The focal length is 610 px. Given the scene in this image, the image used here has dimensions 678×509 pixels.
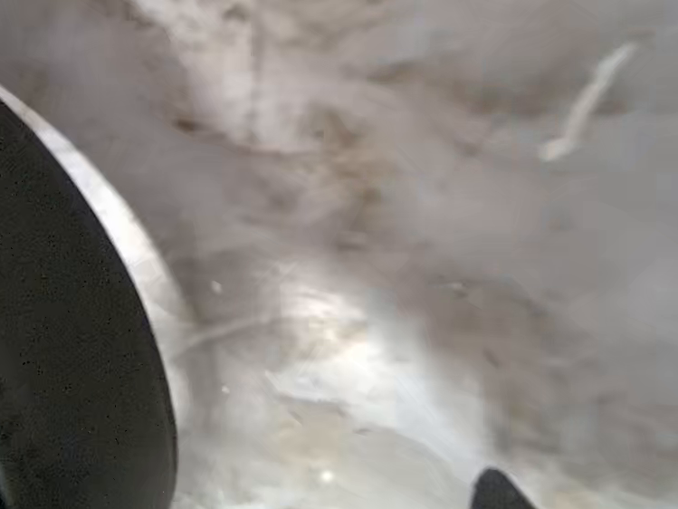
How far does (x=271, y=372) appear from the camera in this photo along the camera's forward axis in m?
0.12

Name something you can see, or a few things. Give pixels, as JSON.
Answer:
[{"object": "coil", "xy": [14, 298]}]

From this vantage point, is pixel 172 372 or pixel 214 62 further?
pixel 172 372

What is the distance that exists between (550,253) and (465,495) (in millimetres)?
46

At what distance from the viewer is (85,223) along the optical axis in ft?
0.33

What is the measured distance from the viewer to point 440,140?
93mm

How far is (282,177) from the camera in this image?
0.10m

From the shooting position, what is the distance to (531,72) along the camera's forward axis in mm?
88

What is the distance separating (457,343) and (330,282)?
2.3 centimetres

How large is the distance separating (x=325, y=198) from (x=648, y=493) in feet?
0.23

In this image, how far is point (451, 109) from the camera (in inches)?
3.59

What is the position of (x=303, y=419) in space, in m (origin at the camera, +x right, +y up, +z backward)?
(-0.007, -0.028, -0.118)

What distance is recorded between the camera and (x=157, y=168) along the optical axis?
3.97 inches

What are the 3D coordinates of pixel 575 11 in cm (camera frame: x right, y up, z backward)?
(3.2, 3.1, -8.4)

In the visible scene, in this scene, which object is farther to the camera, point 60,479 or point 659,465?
point 659,465

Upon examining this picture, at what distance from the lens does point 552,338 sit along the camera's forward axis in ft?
0.34
